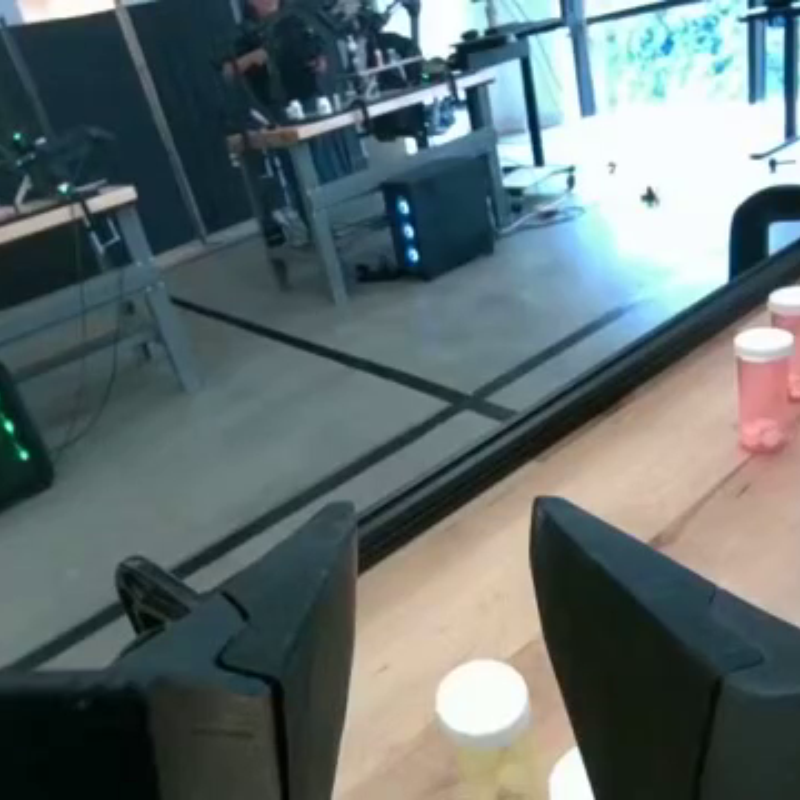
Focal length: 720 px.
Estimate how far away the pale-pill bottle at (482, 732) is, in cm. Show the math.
Real span ≈ 2.2 cm
Endpoints: (449, 737), (528, 726)
Span in the image = √((528 − 449)² + (737 − 726)²) = 80 px
Depth = focal length × real span / span in the image = 720 × 2.2 / 80 = 19.8 cm
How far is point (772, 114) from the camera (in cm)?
338.3
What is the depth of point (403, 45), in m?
2.945
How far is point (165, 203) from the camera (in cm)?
374.0
